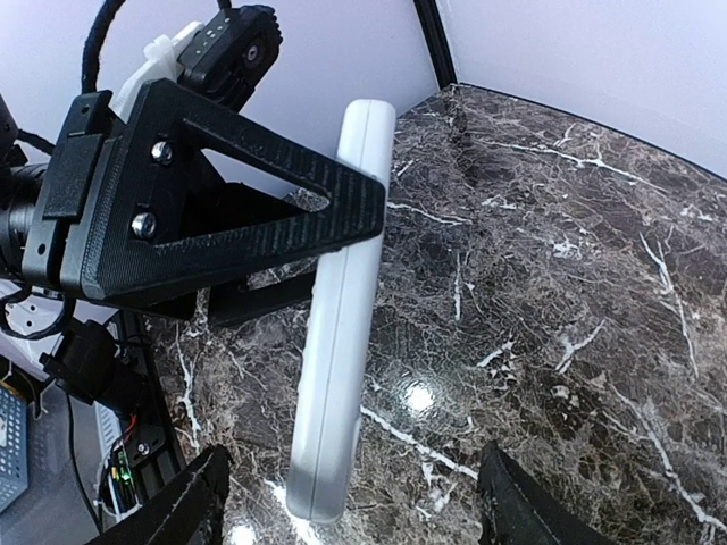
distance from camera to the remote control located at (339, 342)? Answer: The depth is 9.9 centimeters.
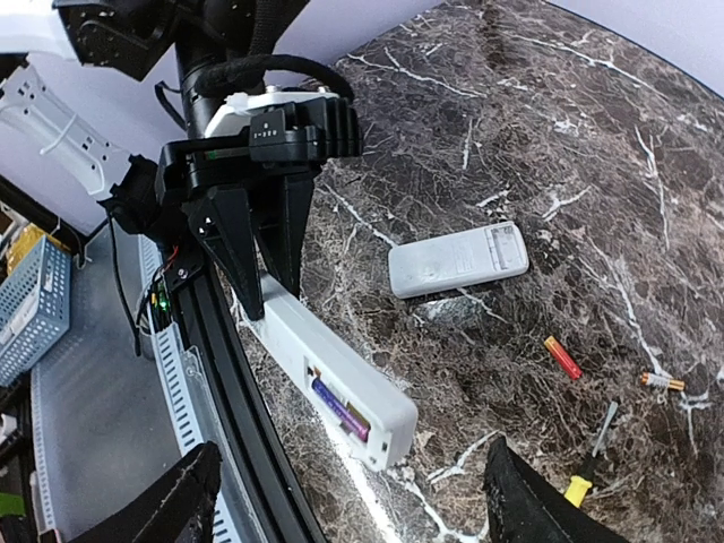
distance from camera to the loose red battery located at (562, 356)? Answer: The depth is 28.7 centimeters.
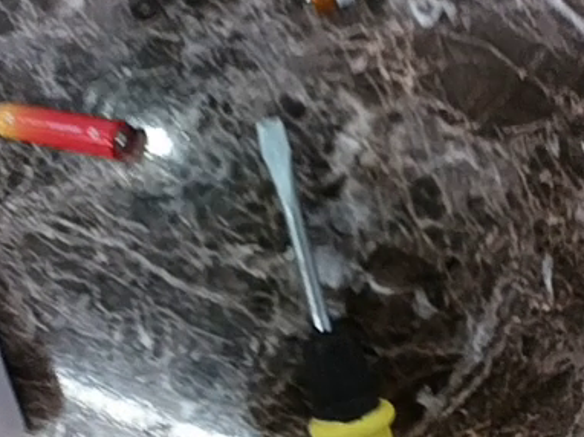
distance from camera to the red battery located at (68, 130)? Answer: The depth is 12.8 centimeters.
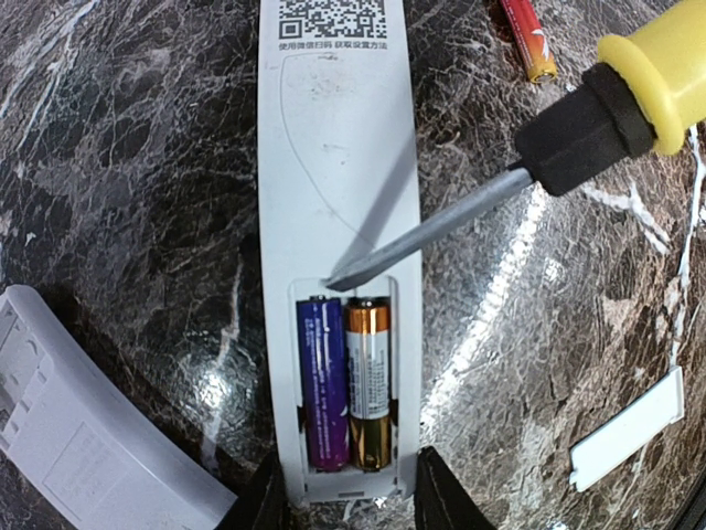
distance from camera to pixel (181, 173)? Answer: The depth is 10.0 centimeters.
